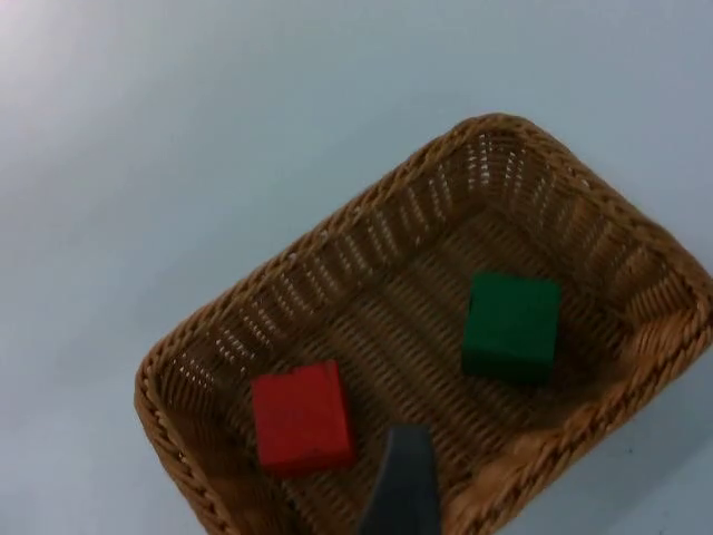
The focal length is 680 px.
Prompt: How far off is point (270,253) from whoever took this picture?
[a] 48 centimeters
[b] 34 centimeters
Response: [a] 48 centimeters

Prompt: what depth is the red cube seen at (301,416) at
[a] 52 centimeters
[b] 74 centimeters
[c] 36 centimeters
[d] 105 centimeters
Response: [c] 36 centimeters

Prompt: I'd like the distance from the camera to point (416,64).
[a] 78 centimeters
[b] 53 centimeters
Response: [b] 53 centimeters

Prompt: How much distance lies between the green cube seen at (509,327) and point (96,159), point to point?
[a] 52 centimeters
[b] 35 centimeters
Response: [b] 35 centimeters

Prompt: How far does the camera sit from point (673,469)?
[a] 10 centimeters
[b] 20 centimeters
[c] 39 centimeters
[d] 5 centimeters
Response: [c] 39 centimeters

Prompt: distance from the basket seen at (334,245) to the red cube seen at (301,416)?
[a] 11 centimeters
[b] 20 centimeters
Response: [a] 11 centimeters

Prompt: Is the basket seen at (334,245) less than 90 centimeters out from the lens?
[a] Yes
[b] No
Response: [a] Yes

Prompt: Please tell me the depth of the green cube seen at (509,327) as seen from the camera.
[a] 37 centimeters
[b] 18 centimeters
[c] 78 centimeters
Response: [a] 37 centimeters

